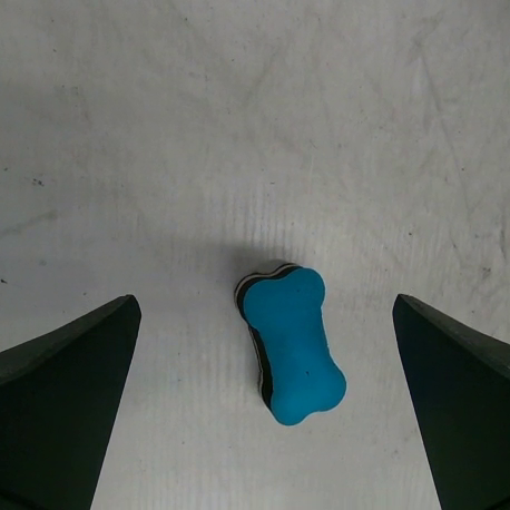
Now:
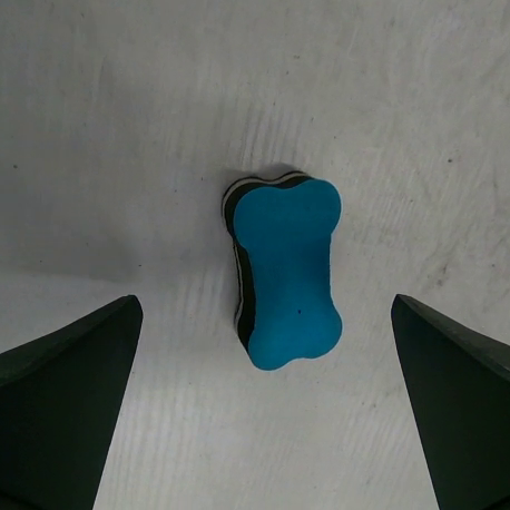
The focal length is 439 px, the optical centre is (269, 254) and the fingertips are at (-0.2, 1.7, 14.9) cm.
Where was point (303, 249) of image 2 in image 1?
[301, 322]
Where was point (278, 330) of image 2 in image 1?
[293, 390]
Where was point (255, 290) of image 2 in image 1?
[269, 359]
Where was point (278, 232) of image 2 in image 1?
[279, 311]
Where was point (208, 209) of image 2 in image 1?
[225, 303]
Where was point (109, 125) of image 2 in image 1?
[146, 254]
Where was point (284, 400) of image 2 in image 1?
[312, 454]
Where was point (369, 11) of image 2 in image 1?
[320, 142]
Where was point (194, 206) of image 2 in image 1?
[214, 302]
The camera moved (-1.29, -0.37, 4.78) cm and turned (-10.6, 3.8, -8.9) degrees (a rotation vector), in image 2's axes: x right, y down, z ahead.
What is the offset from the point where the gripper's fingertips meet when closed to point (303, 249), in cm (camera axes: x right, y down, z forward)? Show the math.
Same point in image 1: (301, 322)
Lens distortion: small
Without the rotation = (301, 322) rotated by (10.6, -3.8, 8.9) degrees = (267, 242)
Parallax in x = 267 − 303 = -36 px
Pixels from centre = 267 − 269 = -2 px
Depth = (focal length × move right − pixels from centre × move ahead) ÷ parallax = (439 × (-1.29) − (-2) × 4.78) ÷ (-36) = (-566.31 − (-9.56)) ÷ (-36) = -556.75 ÷ (-36) = 15.5 cm
Right of the camera = (x − centre x) × depth ÷ focal length = (303 − 269) × 15.5 ÷ 439 = 1.2 cm
Down from the camera = (y − centre y) × depth ÷ focal length = (249 − 254) × 15.5 ÷ 439 = -0.2 cm
Offset = (right, down, depth) − fingertips = (1.2, -0.2, 15.5) − (-0.2, 1.7, 14.9) = (1.4, -1.9, 0.6) cm
Between the fingers? no
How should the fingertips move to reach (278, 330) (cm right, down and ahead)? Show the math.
Same point in image 1: (293, 390)
Lens distortion: small
Without the rotation = (293, 390) rotated by (10.6, -3.8, 8.9) degrees = (249, 305)
Parallax in x = 249 − 278 = -29 px
Pixels from centre = 249 − 269 = -20 px
Depth = (focal length × move right − pixels from centre × move ahead) ÷ parallax = (439 × (-1.29) − (-20) × 4.78) ÷ (-29) = (-566.31 − (-95.6)) ÷ (-29) = -470.71 ÷ (-29) = 16.2 cm
Right of the camera = (x − centre x) × depth ÷ focal length = (278 − 269) × 16.2 ÷ 439 = 0.3 cm
Down from the camera = (y − centre y) × depth ÷ focal length = (330 − 254) × 16.2 ÷ 439 = 2.8 cm
Offset = (right, down, depth) − fingertips = (0.3, 2.8, 16.2) − (-0.2, 1.7, 14.9) = (0.5, 1.1, 1.3) cm
Between the fingers? maybe
